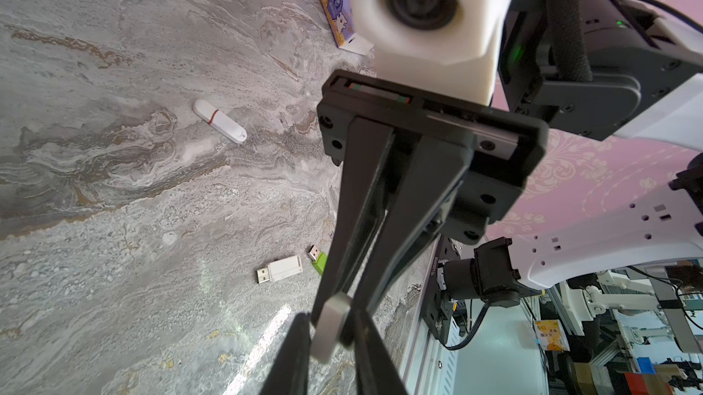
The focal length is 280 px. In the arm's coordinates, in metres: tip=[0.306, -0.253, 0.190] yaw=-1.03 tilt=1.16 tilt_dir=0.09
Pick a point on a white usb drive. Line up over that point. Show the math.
White usb drive: pixel (328, 328)
Going straight down, the gripper lands at: (333, 324)
Offset right in the picture ≈ -0.002 m
Offset up in the picture ≈ -0.001 m
Picture right, in the arm's axes = (cos(yaw), sin(yaw)) = (cos(-1.03), sin(-1.03)) = (0.515, -0.857)
Picture up, in the arm's axes = (-sin(yaw), cos(yaw)) = (0.857, 0.515)
Move = offset right × picture right + offset up × picture up = -0.002 × (0.515, -0.857) + (-0.001) × (0.857, 0.515) = (-0.002, 0.001) m
Goal = tip + move = (0.306, -0.253) + (-0.002, 0.001) = (0.304, -0.252) m
Distance to move = √((-0.002)² + 0.001²) = 0.002 m
Already lined up (within 0.02 m)? 0.002 < 0.02, so yes
